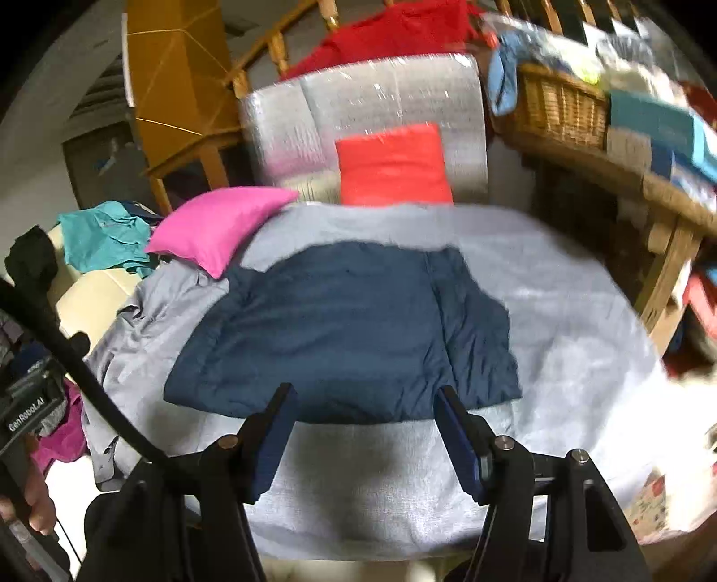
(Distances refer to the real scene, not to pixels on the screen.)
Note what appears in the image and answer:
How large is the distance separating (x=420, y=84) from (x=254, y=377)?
43.32 inches

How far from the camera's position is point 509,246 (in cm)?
54.0

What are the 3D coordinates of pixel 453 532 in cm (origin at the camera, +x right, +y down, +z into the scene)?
(9.0, 21.6, 20.0)

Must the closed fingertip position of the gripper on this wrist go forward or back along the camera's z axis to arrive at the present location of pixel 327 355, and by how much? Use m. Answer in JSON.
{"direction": "forward", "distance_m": 0.171}

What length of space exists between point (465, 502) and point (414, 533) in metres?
0.060

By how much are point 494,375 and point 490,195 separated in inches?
40.58

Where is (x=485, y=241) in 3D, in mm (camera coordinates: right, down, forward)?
(275, -166, 564)

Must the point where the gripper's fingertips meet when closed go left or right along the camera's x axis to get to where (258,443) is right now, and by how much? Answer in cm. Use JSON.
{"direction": "left", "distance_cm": 3.3}

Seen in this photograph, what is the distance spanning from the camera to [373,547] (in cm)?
20.8

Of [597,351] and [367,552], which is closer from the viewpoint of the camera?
[367,552]

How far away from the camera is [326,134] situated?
94.9cm

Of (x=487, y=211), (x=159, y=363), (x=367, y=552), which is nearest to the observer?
(x=367, y=552)

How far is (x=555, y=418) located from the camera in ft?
0.795

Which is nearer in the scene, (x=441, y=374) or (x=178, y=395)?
(x=441, y=374)

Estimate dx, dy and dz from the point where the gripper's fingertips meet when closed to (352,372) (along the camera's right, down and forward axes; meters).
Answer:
(-0.012, 0.024, 0.156)

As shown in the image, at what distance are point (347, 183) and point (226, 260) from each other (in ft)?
1.763

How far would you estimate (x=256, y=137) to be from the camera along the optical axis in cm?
95.5

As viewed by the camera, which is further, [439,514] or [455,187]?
[455,187]

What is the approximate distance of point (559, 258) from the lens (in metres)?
0.481

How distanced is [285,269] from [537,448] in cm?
44.5

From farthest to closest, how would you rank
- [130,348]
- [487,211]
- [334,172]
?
[334,172], [487,211], [130,348]

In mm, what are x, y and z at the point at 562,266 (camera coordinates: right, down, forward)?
(418, -102, 462)

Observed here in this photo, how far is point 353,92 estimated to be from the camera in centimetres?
81.2

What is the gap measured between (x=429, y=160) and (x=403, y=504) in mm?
996

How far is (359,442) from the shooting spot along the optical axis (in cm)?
28.2

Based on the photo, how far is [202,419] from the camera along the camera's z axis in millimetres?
339

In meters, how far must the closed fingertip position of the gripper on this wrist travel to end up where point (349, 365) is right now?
0.162
